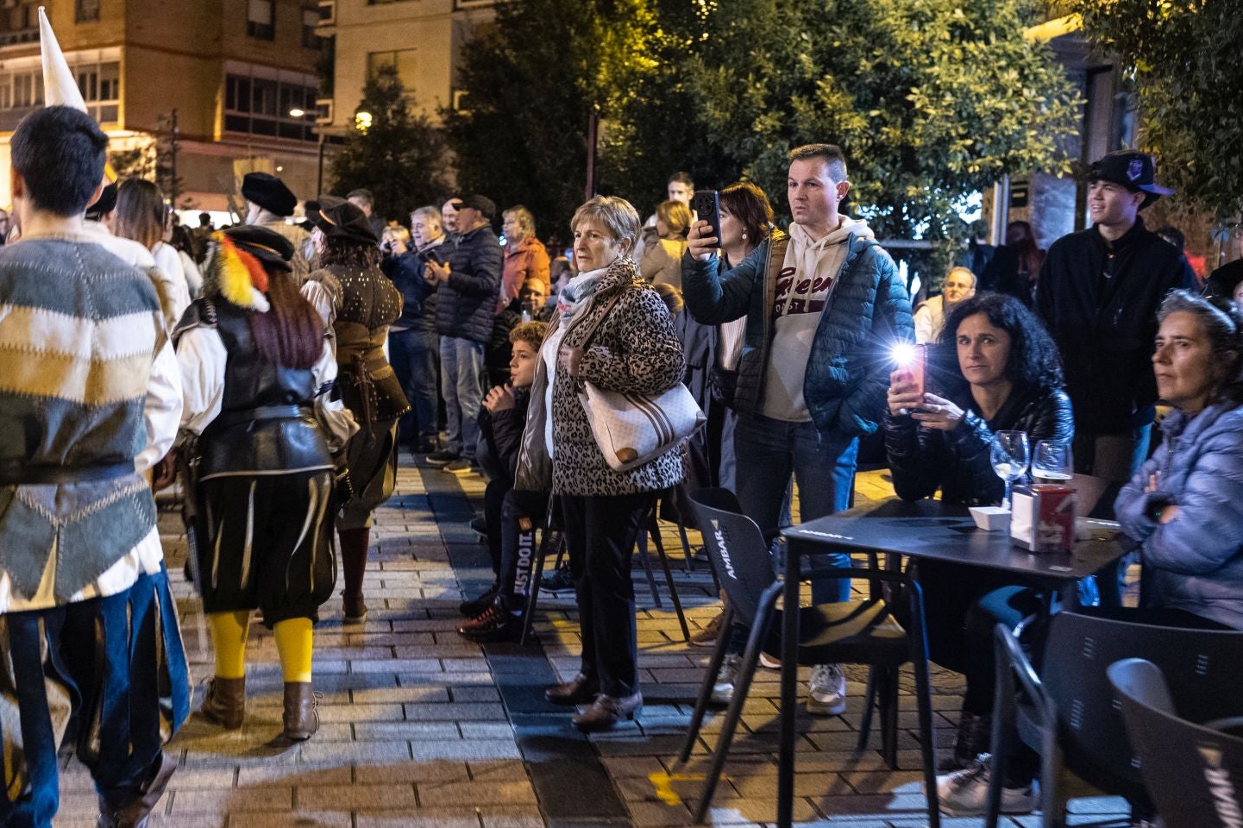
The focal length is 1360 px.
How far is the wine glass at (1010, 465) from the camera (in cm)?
457.8
